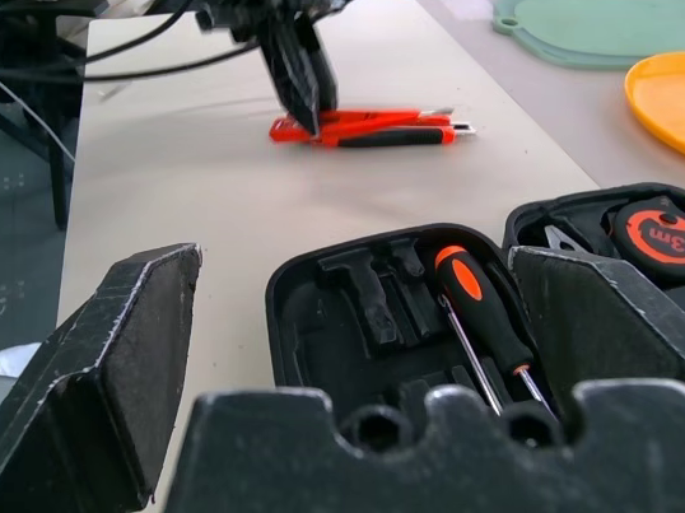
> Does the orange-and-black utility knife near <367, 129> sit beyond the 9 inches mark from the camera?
yes
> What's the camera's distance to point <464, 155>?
16.0 inches
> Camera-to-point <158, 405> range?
2.9 inches
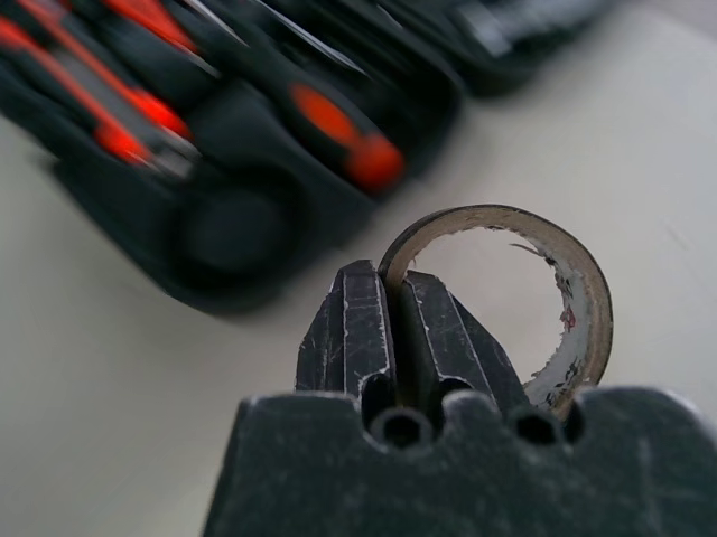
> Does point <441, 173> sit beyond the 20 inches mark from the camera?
no
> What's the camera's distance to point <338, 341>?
2.7 inches
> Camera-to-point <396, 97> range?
7.9 inches
